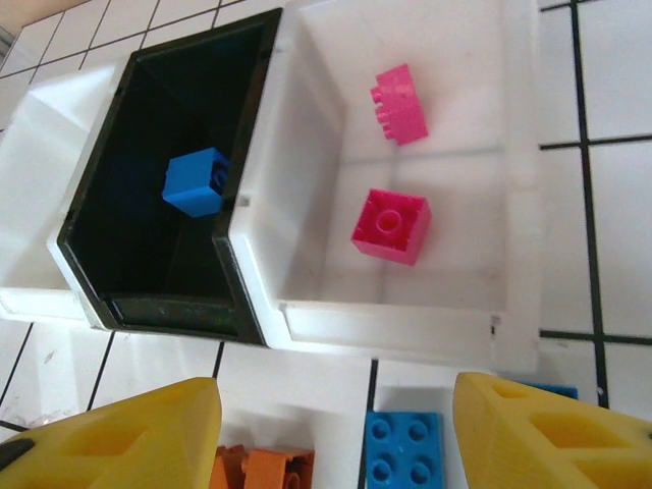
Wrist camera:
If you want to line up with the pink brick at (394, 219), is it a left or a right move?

Right

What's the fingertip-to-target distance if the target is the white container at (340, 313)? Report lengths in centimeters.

8.5 centimeters

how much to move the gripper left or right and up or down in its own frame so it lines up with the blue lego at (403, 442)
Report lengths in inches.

Right: 1.2 inches, down: 3.1 inches

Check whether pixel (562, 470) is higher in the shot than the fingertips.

No

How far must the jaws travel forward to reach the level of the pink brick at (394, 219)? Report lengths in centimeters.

12.5 centimeters

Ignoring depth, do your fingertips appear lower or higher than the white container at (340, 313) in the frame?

Lower

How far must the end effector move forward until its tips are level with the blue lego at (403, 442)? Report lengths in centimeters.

4.9 centimeters

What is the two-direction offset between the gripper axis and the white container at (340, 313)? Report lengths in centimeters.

Right: 0.4 centimeters, down: 3.2 centimeters

